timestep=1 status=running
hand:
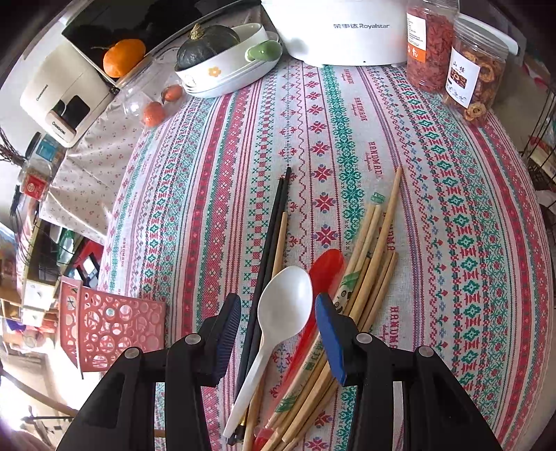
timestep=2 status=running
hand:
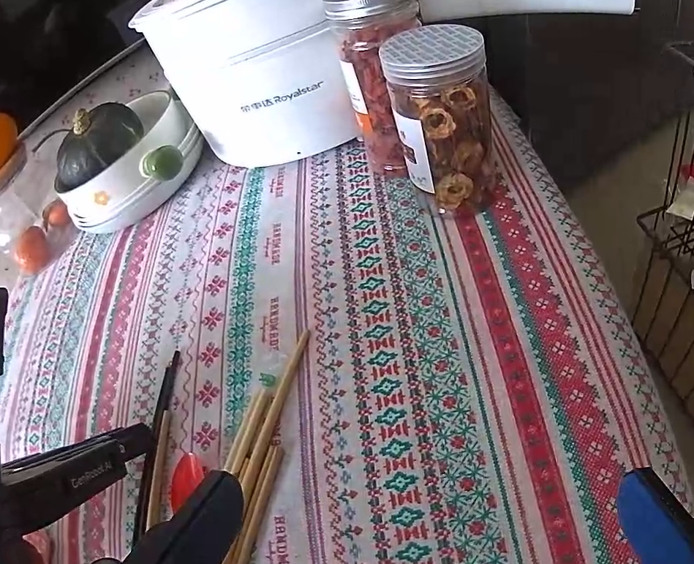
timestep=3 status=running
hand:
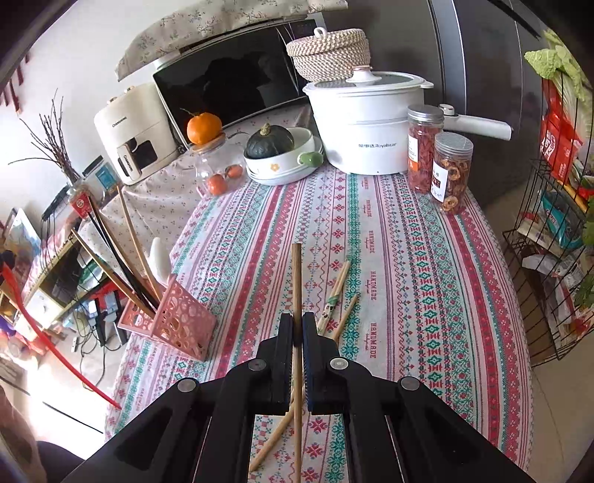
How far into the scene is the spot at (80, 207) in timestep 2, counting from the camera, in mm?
The estimated depth of the spot at (80, 207) in timestep 2 from the camera is 377 millimetres.
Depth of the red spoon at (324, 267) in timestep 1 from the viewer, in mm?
By my estimate, the red spoon at (324, 267) in timestep 1 is 144 millimetres from the camera.
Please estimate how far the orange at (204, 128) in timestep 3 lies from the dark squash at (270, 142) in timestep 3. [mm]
The vector from the orange at (204, 128) in timestep 3 to the dark squash at (270, 142) in timestep 3 has a length of 154 millimetres.
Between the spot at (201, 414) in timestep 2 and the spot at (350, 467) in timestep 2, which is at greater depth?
Comparing the spot at (350, 467) in timestep 2 and the spot at (201, 414) in timestep 2, the more distant object is the spot at (201, 414) in timestep 2.
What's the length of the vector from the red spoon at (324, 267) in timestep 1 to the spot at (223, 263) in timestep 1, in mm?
The direct distance between the red spoon at (324, 267) in timestep 1 and the spot at (223, 263) in timestep 1 works out to 86 millimetres.
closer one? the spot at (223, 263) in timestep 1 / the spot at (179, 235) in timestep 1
Comparing how far the spot at (223, 263) in timestep 1 and the spot at (179, 235) in timestep 1 are from the camera, the nearer is the spot at (223, 263) in timestep 1.
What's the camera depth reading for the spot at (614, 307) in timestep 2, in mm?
The distance between the camera and the spot at (614, 307) in timestep 2 comes out to 222 millimetres.
